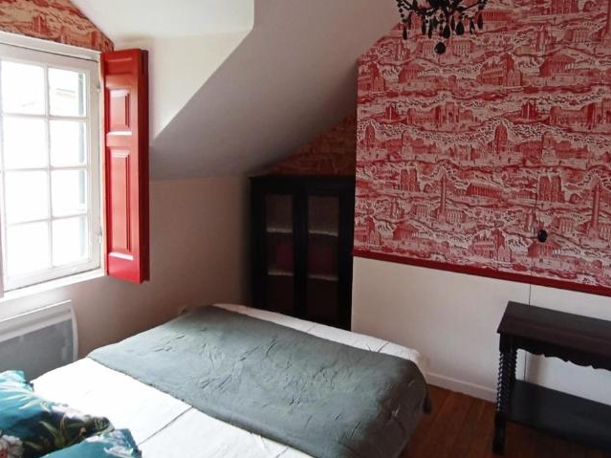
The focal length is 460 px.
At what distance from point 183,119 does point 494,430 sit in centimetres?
242

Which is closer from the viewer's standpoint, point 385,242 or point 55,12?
point 55,12

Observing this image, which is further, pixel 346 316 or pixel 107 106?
pixel 346 316

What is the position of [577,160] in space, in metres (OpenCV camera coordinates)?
(1.53, -0.39, 2.53)

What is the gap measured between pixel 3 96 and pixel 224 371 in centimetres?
179

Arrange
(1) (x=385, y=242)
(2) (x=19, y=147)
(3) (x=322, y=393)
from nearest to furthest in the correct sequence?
1. (3) (x=322, y=393)
2. (2) (x=19, y=147)
3. (1) (x=385, y=242)

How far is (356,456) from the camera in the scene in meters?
1.77

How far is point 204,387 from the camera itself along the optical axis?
2164 millimetres

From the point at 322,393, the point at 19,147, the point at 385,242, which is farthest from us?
the point at 385,242

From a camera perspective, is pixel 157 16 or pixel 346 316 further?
pixel 346 316

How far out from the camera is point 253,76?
2.55m

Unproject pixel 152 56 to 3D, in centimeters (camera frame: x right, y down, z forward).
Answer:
(-86, -98, 257)

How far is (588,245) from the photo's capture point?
2.57m

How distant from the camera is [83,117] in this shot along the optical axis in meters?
2.78

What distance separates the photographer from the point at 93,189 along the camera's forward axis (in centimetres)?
293

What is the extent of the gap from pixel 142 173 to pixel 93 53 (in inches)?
30.3

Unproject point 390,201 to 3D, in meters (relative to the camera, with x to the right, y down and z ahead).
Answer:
(0.59, -0.20, 3.15)

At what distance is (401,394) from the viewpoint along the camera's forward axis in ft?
7.15

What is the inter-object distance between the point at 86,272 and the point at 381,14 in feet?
7.98

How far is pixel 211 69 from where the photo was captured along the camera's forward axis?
2343 mm

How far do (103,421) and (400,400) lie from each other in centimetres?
121

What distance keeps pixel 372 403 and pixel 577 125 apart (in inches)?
73.5

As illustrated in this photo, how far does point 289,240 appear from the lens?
392cm
